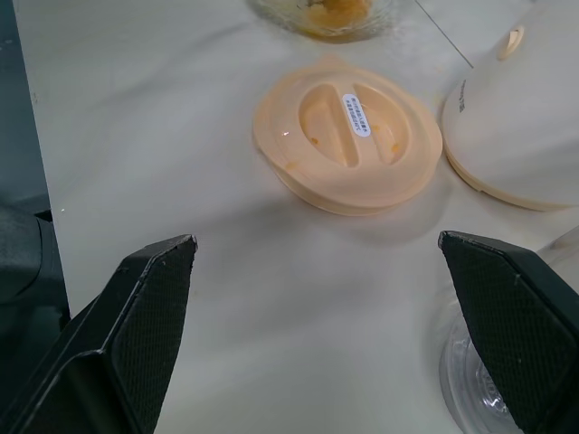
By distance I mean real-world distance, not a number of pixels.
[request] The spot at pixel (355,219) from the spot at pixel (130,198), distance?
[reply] 5.6in
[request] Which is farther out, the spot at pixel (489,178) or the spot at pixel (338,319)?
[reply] The spot at pixel (489,178)
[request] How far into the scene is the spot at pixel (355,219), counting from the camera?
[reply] 9.4in
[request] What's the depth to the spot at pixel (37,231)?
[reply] 13.6in
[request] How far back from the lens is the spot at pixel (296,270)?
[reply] 8.5in
